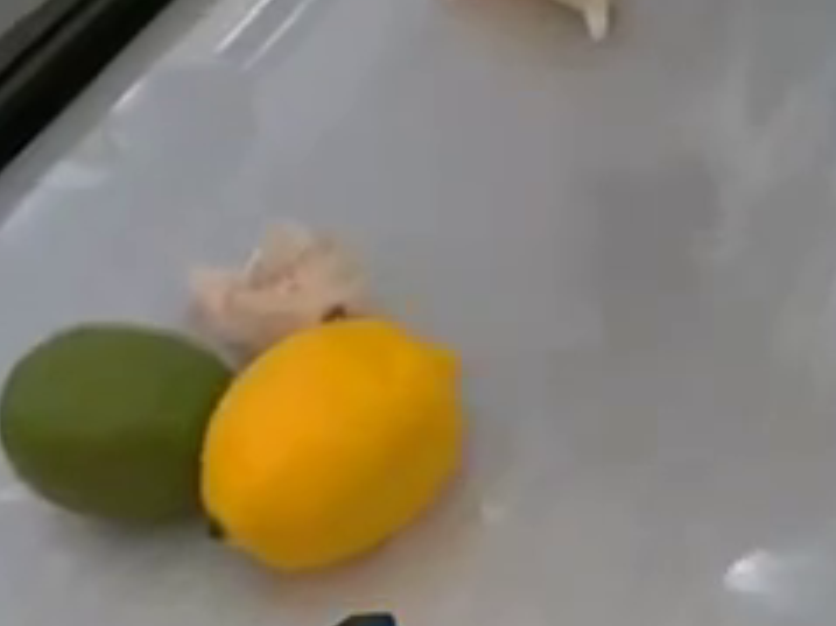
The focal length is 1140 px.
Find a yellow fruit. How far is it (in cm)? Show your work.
Location: (330, 442)
Edges: (204, 444), (459, 444)
Size in the image = 459 - 204 = 255 px
Physical size: about 5.9 cm
Distance from the camera = focal length * physical size / size in the image = 1140 * 5.9 / 255 = 26.4 cm
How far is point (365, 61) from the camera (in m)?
0.407
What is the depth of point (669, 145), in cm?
37.0
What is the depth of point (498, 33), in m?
0.412
